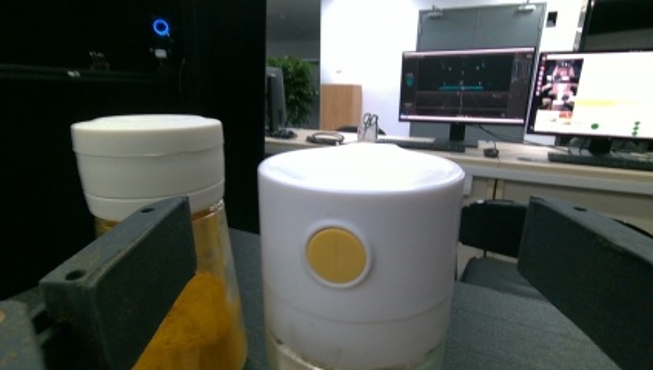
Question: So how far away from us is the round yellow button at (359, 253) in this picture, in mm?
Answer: 88

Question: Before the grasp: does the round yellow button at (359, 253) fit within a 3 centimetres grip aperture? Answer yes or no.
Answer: yes

